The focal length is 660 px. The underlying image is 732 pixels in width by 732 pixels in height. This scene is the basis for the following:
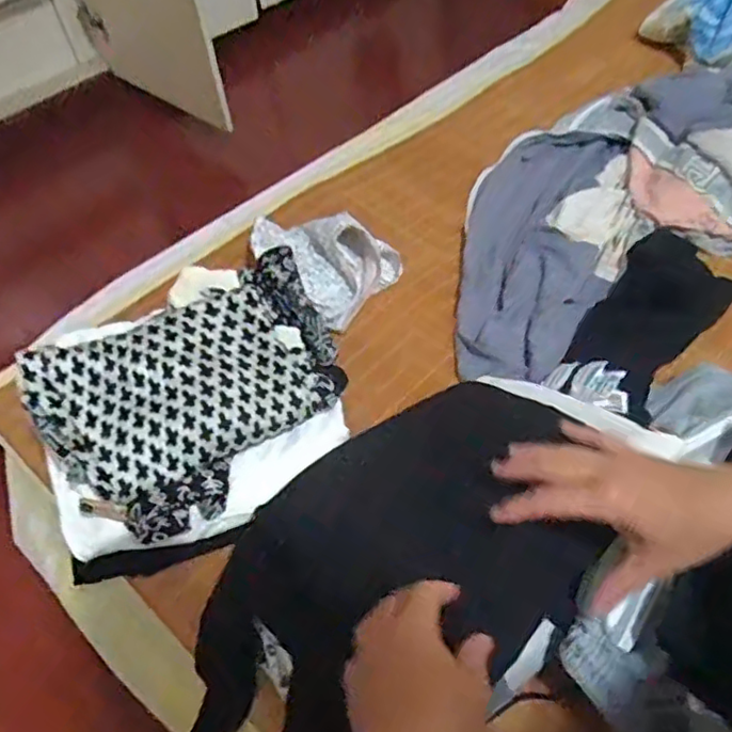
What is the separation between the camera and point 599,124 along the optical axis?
91.4 centimetres

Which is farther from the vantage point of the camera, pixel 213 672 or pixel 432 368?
pixel 432 368

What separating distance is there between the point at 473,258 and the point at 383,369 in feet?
0.673

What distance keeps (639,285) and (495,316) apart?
0.588 ft

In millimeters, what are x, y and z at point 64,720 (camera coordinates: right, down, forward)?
(-511, 604, 1120)

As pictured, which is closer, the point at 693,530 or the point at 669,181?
the point at 693,530

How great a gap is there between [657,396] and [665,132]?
401 millimetres

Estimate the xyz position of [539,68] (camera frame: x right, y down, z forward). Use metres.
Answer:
(0.276, -0.468, 1.060)

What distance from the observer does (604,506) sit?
41.4 centimetres

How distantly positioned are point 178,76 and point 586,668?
1884 millimetres

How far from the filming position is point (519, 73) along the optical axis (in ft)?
3.459

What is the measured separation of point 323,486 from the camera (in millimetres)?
555

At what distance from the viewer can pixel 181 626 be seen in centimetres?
56.2

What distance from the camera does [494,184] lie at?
862 millimetres

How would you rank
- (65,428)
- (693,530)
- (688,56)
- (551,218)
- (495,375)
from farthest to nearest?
(688,56), (551,218), (495,375), (65,428), (693,530)

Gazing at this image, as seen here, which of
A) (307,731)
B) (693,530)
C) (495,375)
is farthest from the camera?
(495,375)

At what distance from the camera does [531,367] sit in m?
0.669

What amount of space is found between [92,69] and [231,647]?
1.790 metres

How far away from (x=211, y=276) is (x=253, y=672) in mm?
350

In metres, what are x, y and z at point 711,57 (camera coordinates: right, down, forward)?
(0.536, -0.478, 1.022)

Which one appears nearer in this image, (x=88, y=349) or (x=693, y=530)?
(x=693, y=530)

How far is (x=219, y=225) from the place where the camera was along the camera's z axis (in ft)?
2.744

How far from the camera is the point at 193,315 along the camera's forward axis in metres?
0.596
